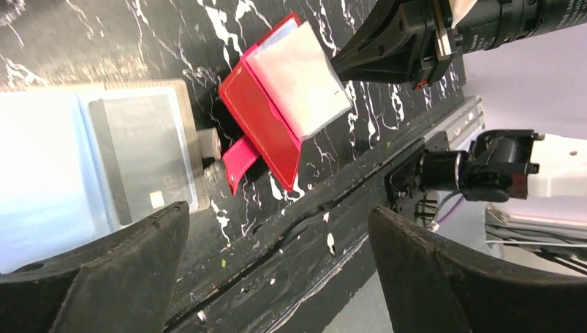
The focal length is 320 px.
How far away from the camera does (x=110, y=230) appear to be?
0.675ft

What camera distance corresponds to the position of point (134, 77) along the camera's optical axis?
0.223 metres

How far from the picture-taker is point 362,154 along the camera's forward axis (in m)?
0.407

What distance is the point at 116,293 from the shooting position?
0.273 feet

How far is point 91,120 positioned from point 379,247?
0.622 ft

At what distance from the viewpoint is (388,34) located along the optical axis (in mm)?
236

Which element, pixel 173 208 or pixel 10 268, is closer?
pixel 173 208

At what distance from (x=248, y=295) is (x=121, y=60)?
8.79 inches

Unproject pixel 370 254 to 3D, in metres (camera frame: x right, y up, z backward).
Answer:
(0.101, -0.116, -0.418)

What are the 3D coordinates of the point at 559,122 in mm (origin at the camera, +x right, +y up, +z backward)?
(494, 81, -599)

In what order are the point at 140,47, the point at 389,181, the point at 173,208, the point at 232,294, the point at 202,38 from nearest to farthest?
the point at 173,208
the point at 140,47
the point at 202,38
the point at 232,294
the point at 389,181

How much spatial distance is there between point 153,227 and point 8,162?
0.124 m

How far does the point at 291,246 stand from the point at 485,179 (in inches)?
10.52

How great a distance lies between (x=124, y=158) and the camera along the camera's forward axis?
0.211 meters

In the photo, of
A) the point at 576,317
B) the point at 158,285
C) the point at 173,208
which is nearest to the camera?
the point at 576,317

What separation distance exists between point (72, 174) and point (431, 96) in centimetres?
52.3

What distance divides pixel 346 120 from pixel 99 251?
1.087 feet

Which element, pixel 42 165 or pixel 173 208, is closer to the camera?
pixel 173 208

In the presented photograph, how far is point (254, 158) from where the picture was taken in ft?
0.832

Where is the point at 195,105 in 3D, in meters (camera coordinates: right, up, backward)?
(-0.079, 0.049, -0.254)

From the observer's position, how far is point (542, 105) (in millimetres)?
606

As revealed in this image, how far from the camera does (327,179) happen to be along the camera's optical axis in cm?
36.4

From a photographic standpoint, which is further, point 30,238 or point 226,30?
point 226,30
